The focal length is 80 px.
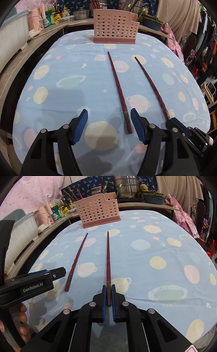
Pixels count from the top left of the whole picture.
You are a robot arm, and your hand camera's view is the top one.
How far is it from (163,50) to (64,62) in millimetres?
443

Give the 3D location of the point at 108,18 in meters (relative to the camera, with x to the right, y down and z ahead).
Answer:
(-0.001, -0.251, 0.223)

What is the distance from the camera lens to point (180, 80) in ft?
0.686

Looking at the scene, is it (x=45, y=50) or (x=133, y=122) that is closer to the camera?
(x=133, y=122)

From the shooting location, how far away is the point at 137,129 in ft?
0.290

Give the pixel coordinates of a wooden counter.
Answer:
(27, 44)

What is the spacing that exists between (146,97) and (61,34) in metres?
0.687

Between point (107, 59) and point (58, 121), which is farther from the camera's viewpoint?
point (107, 59)

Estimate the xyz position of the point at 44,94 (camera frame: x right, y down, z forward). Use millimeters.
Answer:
(-151, 15, 152)

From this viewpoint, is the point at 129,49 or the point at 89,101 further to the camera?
the point at 129,49

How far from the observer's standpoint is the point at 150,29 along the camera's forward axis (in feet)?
2.005

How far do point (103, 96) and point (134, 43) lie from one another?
0.981 feet

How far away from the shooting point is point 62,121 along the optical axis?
0.407 feet

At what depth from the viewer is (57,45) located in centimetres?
29.4

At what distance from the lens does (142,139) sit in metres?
0.066

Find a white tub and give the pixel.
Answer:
(12,34)

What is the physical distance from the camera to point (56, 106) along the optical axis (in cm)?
14.0

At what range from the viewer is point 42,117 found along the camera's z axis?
0.122 meters

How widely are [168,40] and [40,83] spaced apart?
1.198m

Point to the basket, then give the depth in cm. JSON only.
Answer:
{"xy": [115, 31], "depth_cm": 27.0}
